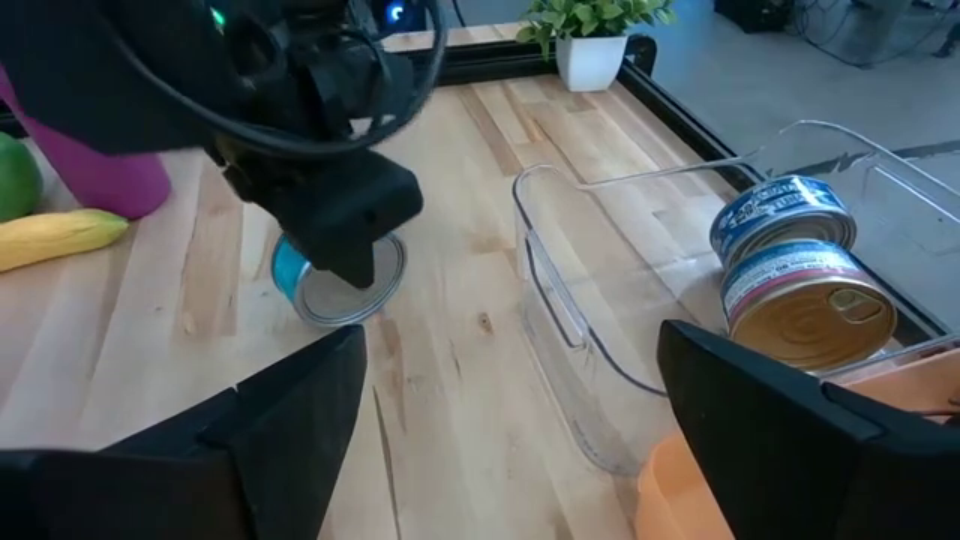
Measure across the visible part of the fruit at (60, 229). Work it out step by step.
True size: about 3.1 cm
Endpoints: (56, 214), (66, 253)
Size in pixels = sqrt((66 - 56)^2 + (253 - 214)^2) = 40 px
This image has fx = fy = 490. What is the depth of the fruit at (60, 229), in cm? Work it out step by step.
Depth = focal length * true size / size in pixels = 490 * 3.1 / 40 = 38.0 cm
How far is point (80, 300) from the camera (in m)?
0.36
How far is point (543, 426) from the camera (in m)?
0.29
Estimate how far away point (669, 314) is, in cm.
35.6
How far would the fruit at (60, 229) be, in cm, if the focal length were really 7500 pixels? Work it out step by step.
Depth = focal length * true size / size in pixels = 7500 * 3.1 / 40 = 581.2 cm
